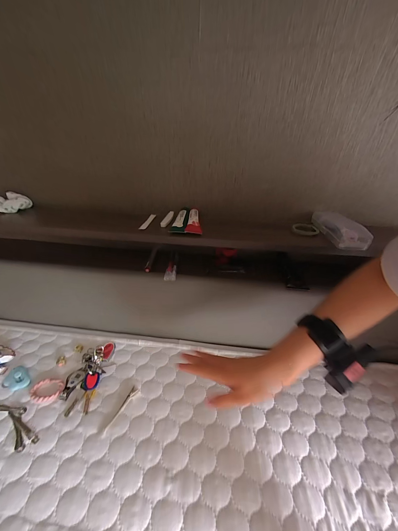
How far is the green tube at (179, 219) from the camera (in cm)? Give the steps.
Edge pixels: (184, 207), (176, 233)
Real size ≈ 5.8 cm
Apparent size = √((184 - 176)² + (233 - 207)²) = 27 px
Focal length ≈ 200 px
Distance = focal length · real size / apparent size = 200 · 5.8 / 27 = 43.0 cm
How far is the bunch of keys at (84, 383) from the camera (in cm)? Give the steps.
Edge pixels: (102, 345), (65, 417)
Real size ≈ 16.9 cm
Apparent size = √((102 - 65)² + (417 - 345)²) = 81 px
Distance = focal length · real size / apparent size = 200 · 16.9 / 81 = 41.7 cm
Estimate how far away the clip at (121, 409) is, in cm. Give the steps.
Edge pixels: (138, 388), (102, 431)
Real size ≈ 10.3 cm
Apparent size = √((138 - 102)² + (431 - 388)²) = 56 px
Distance = focal length · real size / apparent size = 200 · 10.3 / 56 = 36.8 cm
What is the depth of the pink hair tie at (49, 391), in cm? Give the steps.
Edge pixels: (30, 390), (63, 390)
Real size ≈ 6.4 cm
Apparent size = 63 - 30 = 33 px
Distance = focal length · real size / apparent size = 200 · 6.4 / 33 = 38.8 cm
